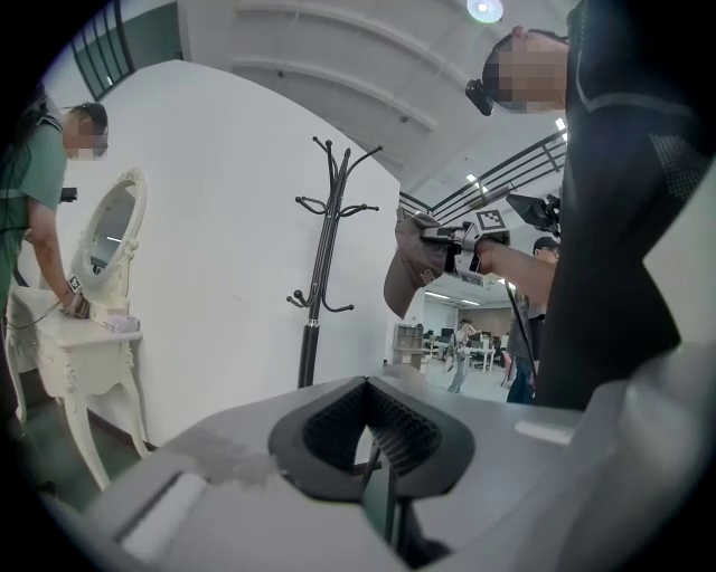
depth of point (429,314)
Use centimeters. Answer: Looks like 562.4 cm.
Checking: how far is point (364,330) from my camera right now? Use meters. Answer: Its depth is about 0.847 m.
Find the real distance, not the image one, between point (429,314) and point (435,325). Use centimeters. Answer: Close to 51.5 cm.
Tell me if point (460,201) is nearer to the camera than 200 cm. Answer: No
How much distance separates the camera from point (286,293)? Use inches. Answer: Estimated at 29.6 in.
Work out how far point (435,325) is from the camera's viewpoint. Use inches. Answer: 223.2 in or so.
